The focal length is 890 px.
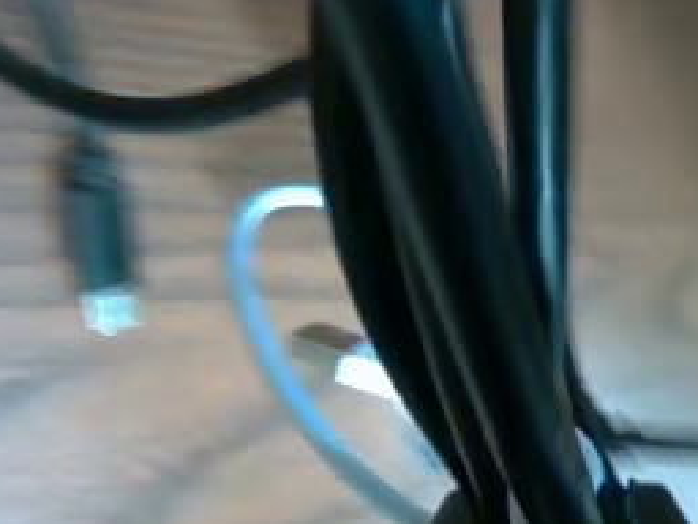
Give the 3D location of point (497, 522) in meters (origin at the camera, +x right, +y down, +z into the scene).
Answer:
(0.013, 0.022, 0.075)

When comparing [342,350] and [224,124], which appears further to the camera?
[342,350]

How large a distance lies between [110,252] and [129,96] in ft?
0.100

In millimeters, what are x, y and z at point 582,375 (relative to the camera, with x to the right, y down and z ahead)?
(87, 43, 323)

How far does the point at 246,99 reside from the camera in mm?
194

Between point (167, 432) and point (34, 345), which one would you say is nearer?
point (34, 345)

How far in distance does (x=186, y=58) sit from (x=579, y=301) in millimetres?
174

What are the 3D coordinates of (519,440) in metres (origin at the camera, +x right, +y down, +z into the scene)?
(0.014, 0.015, 0.073)

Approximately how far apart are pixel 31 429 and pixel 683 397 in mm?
296

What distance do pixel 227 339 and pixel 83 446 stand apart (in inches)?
1.40

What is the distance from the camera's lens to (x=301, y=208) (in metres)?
0.212

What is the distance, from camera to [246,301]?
0.210 m

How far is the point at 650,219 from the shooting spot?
1.059 feet

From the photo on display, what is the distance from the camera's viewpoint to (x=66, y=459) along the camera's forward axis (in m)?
0.195

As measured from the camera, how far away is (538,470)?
0.074 metres

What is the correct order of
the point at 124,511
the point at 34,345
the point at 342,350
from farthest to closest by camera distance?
the point at 342,350 > the point at 124,511 > the point at 34,345

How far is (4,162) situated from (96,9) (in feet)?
0.101

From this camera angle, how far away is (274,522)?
240 mm

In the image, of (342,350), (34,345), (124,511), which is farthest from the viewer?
(342,350)

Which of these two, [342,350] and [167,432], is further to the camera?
[342,350]

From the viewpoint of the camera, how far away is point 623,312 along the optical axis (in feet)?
1.081

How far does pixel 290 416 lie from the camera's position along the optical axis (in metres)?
0.232

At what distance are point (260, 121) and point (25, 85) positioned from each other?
0.156ft
